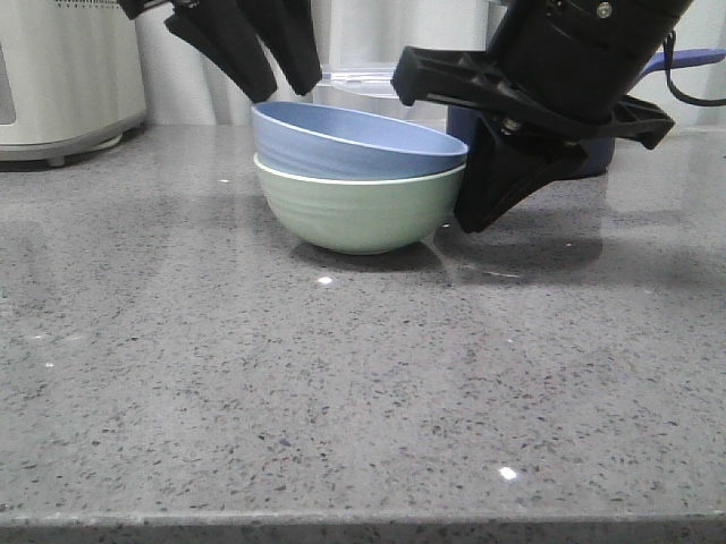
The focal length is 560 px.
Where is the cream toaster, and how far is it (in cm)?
(72, 82), 51.7 cm
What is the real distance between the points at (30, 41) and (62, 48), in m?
0.030
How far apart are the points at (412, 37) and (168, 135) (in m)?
0.355
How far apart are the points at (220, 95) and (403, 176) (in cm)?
59.6
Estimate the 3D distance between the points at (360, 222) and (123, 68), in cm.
45.3
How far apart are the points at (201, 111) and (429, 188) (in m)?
0.535
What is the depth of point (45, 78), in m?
0.494
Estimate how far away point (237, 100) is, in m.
0.746
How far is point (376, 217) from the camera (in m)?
0.301
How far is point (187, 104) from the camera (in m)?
0.736
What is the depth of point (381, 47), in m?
0.786
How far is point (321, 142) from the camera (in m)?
0.283
